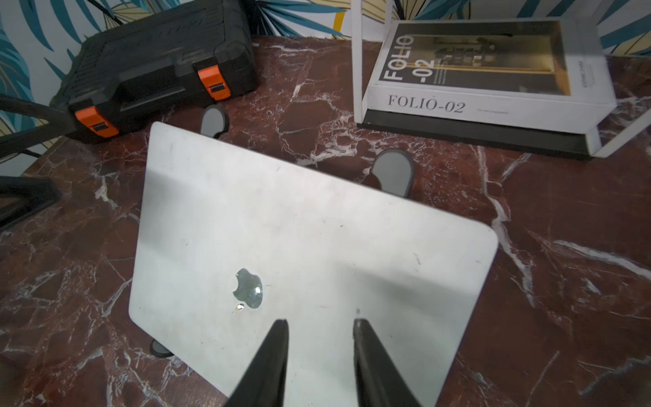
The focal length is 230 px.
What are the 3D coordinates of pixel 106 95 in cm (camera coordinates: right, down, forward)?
(-36.6, -16.6, 39.2)

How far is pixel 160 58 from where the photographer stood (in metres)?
0.413

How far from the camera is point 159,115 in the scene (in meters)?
0.468

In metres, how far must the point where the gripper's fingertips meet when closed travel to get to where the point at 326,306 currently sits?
0.079

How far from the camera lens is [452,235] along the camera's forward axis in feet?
0.454

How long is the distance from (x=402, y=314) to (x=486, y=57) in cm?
35.3

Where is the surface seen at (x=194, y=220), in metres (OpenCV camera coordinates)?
(-0.118, 0.018, 0.215)

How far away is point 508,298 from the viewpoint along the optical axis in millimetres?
228

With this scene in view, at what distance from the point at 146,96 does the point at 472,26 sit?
57.9 centimetres

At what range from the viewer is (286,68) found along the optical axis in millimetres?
473

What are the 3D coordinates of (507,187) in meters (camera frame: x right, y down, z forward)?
(0.231, -0.014, 0.282)

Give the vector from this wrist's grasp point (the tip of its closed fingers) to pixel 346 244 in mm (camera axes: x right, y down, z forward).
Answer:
(18, -21, 67)

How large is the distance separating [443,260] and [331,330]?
0.092m

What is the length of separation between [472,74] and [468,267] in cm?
28.5

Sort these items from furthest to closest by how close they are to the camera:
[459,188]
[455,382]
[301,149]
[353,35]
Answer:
[301,149]
[459,188]
[353,35]
[455,382]

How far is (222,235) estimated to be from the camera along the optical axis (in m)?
0.204

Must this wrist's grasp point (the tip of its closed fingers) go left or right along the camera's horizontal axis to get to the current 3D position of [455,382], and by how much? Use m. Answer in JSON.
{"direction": "right", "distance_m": 0.122}

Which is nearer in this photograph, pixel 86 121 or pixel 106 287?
pixel 106 287

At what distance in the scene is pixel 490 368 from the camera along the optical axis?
0.206m

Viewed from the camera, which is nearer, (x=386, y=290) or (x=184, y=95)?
(x=386, y=290)

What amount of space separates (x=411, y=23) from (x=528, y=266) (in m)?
0.381

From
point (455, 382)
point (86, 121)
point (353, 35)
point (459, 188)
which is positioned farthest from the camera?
point (86, 121)

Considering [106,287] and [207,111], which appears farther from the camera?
[106,287]

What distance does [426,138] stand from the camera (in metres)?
0.335

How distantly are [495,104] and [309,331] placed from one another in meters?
0.331

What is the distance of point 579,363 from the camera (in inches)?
7.80

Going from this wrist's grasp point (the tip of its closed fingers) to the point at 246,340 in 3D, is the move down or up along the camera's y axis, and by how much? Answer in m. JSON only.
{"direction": "down", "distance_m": 0.065}
